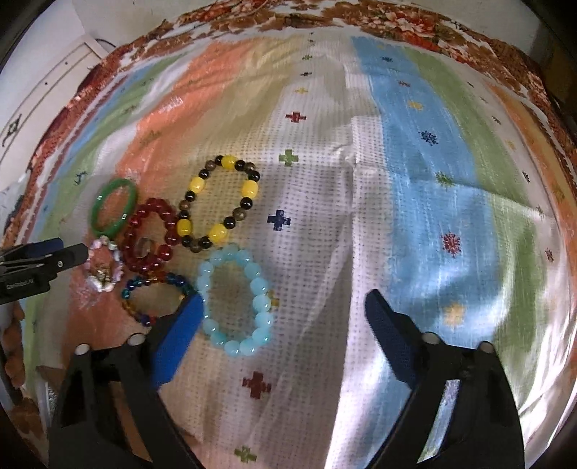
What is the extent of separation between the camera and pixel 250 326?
0.134m

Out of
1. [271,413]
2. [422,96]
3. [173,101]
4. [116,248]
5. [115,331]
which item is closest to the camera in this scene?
[271,413]

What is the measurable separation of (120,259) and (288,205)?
162mm

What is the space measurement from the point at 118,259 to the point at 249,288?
134mm

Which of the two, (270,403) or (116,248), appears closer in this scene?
(270,403)

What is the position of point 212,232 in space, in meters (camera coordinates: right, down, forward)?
(-0.055, -0.003, 0.156)

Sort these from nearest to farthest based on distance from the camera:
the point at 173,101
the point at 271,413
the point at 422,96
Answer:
the point at 271,413 → the point at 422,96 → the point at 173,101

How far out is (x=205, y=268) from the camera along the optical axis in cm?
15.0

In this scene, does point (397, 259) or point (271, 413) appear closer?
point (271, 413)

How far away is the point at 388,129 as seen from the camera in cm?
18.1

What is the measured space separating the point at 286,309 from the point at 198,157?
0.529ft

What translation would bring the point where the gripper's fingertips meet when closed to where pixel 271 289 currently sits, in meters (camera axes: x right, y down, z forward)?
(-0.012, -0.002, 0.012)

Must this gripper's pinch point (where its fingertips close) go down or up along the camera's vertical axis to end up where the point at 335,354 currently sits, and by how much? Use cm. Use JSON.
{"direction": "down", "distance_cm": 3.6}

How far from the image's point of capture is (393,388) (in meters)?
0.108

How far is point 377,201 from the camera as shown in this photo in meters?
0.157

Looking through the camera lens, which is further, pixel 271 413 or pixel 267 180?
pixel 267 180

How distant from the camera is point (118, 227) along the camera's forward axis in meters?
0.177

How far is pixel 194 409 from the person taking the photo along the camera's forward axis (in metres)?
0.112

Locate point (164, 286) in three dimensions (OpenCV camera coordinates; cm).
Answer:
(-9.6, 3.9, 15.1)

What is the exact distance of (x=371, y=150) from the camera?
172mm

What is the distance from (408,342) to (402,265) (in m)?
0.084

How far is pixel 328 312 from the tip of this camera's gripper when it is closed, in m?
0.027

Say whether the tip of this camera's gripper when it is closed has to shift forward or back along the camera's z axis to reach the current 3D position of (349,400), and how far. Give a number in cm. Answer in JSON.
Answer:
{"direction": "back", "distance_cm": 2.3}

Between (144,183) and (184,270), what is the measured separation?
0.387 ft

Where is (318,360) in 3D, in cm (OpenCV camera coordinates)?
(1.9, 7.6, 12.0)

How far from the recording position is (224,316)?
0.138 meters

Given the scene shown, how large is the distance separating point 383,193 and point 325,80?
0.584ft
